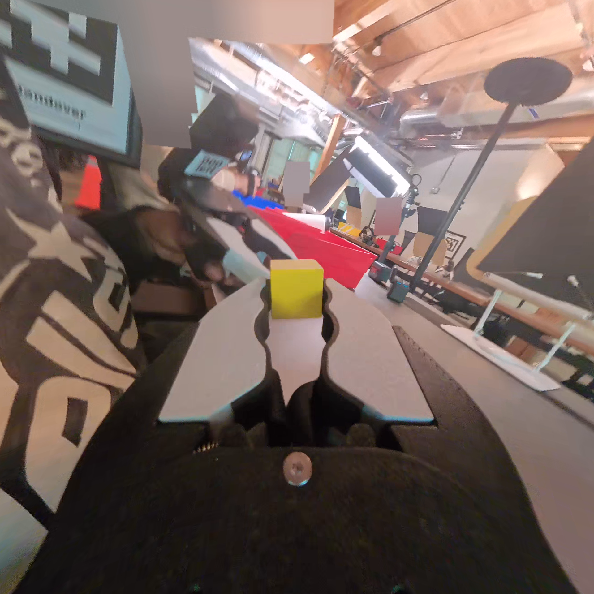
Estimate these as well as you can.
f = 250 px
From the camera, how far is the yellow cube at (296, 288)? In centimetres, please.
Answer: Approximately 11.8 centimetres
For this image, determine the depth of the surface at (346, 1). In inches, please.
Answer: Approximately 130.6 inches
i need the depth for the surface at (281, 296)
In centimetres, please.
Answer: Approximately 11.9 centimetres
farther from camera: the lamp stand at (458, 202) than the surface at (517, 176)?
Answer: No
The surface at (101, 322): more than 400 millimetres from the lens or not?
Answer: No
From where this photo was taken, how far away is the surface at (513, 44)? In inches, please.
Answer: Approximately 106.7 inches
